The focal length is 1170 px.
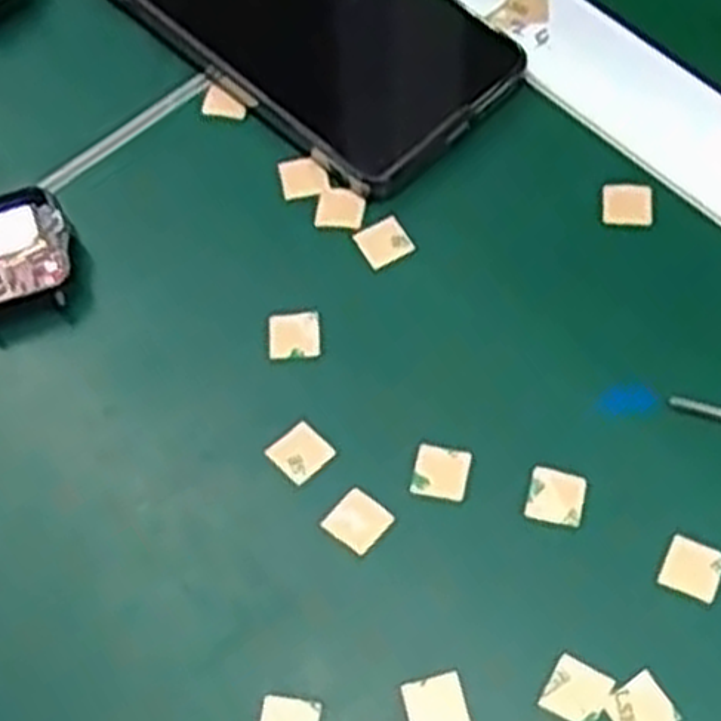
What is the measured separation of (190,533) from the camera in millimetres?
336

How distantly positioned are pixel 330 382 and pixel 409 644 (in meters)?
0.09

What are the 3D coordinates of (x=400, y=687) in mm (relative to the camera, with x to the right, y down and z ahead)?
(11, 87, 307)

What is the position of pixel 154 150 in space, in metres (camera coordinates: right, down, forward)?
(-0.071, -0.073, 0.408)

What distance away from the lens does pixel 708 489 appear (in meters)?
0.33

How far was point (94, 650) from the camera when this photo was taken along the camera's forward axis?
32.1cm

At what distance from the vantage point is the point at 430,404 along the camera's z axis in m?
0.35

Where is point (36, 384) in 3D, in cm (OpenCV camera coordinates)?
(-10.1, 0.8, 36.8)

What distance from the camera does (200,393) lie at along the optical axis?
35.9 centimetres

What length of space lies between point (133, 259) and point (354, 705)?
6.50 inches

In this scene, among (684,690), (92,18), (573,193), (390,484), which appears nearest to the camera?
(684,690)

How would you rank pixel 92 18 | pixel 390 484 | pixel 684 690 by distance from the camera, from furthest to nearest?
pixel 92 18, pixel 390 484, pixel 684 690

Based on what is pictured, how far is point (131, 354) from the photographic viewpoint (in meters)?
0.37

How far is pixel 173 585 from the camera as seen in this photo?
0.33 metres

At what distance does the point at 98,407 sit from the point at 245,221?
0.08 m

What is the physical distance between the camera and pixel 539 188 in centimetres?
38.4

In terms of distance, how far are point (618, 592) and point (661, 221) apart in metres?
0.12

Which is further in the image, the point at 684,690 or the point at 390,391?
the point at 390,391

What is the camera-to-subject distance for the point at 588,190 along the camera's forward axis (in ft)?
1.25

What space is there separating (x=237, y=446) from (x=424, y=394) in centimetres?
5.8

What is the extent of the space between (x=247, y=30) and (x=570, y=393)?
0.705 feet

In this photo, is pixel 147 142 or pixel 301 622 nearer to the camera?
pixel 301 622
